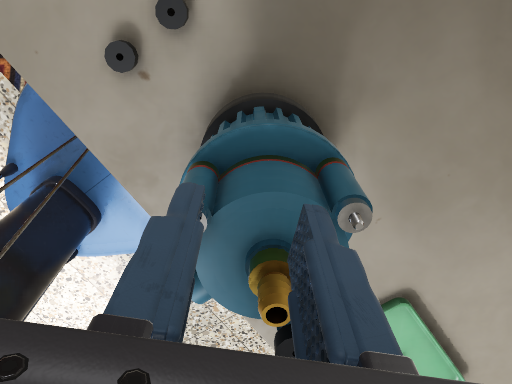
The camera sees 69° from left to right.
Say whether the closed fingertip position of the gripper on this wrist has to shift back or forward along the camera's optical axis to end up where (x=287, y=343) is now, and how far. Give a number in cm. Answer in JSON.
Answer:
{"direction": "forward", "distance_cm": 6.9}

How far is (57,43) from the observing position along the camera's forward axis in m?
0.348

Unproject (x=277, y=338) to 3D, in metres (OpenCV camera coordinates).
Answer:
(0.013, 0.090, 0.228)

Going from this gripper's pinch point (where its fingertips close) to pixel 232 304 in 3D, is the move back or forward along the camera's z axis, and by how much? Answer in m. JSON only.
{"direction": "forward", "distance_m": 0.082}

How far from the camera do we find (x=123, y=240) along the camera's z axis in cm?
106.0

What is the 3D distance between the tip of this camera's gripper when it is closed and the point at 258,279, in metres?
0.061

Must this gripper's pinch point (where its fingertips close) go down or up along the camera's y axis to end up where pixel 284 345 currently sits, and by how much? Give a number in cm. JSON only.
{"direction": "down", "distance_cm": 7.9}

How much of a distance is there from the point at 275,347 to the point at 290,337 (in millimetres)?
14

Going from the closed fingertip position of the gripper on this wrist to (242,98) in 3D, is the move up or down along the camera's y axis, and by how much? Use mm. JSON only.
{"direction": "up", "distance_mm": 103}

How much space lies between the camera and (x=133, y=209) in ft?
3.333

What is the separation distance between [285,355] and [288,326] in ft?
0.056

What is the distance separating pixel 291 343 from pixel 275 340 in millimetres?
13

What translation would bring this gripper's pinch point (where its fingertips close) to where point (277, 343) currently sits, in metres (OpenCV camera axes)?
(0.016, 0.078, 0.072)

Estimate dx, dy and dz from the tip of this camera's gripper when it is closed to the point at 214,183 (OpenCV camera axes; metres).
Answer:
(-0.023, -0.018, 0.084)

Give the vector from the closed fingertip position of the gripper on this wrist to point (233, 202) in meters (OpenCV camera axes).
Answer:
(-0.009, -0.007, 0.051)

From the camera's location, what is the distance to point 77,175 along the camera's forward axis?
3.189 feet

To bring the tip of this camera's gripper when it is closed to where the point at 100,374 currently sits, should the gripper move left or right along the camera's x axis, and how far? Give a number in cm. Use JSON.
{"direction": "left", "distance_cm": 2.0}

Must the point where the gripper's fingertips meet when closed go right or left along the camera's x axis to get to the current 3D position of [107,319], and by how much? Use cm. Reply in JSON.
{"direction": "left", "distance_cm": 2.7}

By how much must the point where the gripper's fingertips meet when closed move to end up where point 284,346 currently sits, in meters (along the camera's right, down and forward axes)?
(0.020, 0.079, 0.070)

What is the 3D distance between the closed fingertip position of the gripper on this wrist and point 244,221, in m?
0.057
